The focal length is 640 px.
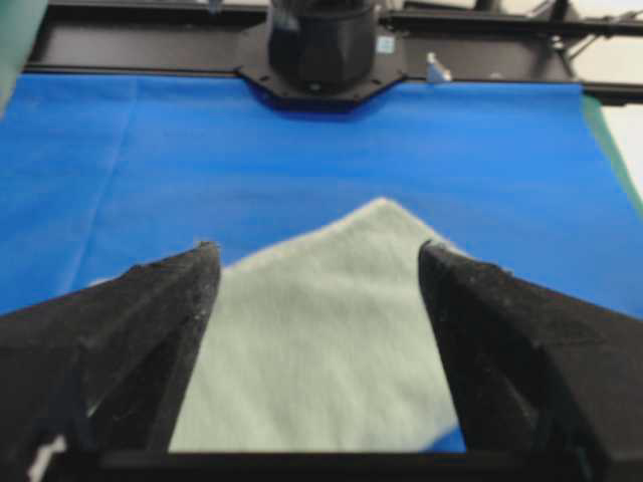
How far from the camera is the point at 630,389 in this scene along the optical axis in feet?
0.290

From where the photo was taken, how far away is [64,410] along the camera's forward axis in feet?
0.288

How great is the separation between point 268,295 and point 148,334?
34.9 cm

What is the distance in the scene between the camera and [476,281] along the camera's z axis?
0.418 ft

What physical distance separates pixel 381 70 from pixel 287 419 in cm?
39.8

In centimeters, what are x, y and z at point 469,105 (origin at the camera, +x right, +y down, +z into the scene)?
(16.6, -13.7, 66.5)

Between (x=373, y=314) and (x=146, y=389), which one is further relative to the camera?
(x=373, y=314)

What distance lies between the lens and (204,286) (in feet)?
0.490

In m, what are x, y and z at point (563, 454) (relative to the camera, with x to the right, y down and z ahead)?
(0.036, 0.031, 0.090)

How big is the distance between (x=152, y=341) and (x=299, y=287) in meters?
0.353

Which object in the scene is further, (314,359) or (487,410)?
(314,359)

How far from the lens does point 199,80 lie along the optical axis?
65.8 centimetres

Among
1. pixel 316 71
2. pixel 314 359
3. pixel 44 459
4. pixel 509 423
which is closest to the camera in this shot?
pixel 44 459

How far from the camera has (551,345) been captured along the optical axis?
9.5 cm

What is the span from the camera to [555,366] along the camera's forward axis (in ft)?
0.300

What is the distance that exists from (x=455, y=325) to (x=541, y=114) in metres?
0.581

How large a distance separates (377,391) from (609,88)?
473mm

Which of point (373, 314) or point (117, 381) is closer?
point (117, 381)

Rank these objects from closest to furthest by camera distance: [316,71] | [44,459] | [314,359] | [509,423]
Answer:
[44,459], [509,423], [314,359], [316,71]

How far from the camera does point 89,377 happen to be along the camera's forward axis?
0.089 m

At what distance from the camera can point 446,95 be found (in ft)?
2.198

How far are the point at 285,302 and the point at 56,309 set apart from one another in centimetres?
35.3

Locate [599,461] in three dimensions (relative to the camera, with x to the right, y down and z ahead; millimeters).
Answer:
(38, 29, 83)
